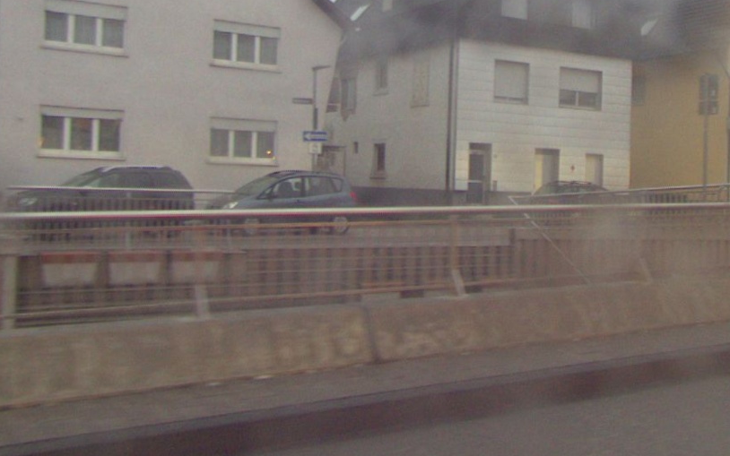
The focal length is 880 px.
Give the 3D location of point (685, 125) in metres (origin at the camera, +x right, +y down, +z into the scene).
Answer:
(14.05, -4.33, 38.06)

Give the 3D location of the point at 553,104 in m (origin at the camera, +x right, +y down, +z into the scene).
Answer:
(7.32, -4.62, 33.79)

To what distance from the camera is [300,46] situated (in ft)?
90.0

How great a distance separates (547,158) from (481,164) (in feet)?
10.6

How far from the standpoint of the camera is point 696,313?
7.74m

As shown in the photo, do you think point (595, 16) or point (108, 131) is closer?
point (108, 131)

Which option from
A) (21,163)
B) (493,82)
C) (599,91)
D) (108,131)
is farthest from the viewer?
(599,91)

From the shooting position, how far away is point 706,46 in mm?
36847

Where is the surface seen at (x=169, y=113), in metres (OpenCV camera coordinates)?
(-5.58, -3.18, 25.25)

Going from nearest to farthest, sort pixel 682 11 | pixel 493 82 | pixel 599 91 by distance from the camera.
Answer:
pixel 493 82, pixel 599 91, pixel 682 11

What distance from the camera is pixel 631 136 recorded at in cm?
4103

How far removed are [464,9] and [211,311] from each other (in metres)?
20.0

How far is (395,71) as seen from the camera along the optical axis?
115ft

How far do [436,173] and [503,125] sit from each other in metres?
3.05

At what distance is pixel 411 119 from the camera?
112 feet

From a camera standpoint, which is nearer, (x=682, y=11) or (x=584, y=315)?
(x=584, y=315)

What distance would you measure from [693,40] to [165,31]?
23287 mm

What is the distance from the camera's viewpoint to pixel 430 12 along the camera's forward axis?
32208mm

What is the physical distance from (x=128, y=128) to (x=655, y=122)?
2492cm

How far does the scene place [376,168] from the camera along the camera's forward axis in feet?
120

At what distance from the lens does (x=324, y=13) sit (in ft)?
91.0

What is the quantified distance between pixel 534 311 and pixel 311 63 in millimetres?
19355

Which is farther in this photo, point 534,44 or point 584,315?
point 534,44
